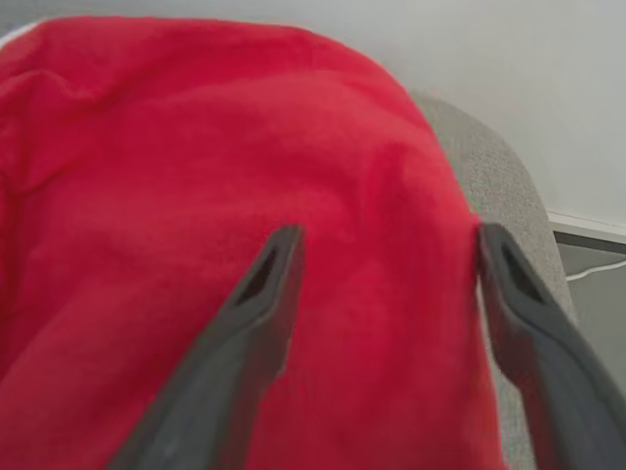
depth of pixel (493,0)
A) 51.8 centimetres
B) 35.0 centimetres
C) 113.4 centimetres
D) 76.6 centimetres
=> B
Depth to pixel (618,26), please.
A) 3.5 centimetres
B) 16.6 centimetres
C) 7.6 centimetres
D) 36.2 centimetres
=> D
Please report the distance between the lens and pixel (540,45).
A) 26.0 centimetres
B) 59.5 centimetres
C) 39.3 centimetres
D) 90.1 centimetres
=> C
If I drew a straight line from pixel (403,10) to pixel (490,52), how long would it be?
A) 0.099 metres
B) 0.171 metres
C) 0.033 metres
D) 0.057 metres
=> A
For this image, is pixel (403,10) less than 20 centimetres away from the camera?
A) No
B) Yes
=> A
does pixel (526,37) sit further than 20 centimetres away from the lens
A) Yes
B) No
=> A
